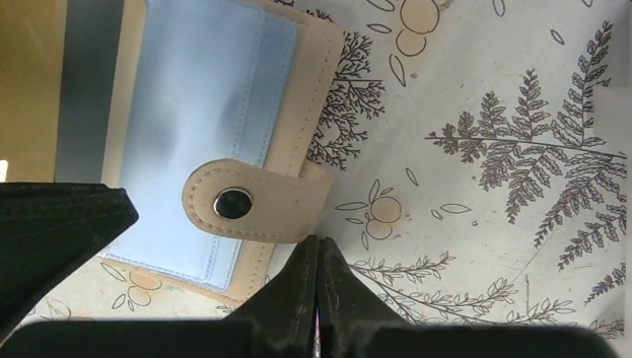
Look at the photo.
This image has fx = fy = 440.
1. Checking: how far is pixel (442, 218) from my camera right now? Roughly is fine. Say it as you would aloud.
Fourteen centimetres
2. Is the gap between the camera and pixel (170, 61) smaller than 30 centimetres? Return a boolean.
True
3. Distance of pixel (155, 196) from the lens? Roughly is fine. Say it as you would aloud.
Fourteen centimetres
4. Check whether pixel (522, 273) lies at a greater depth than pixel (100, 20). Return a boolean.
True
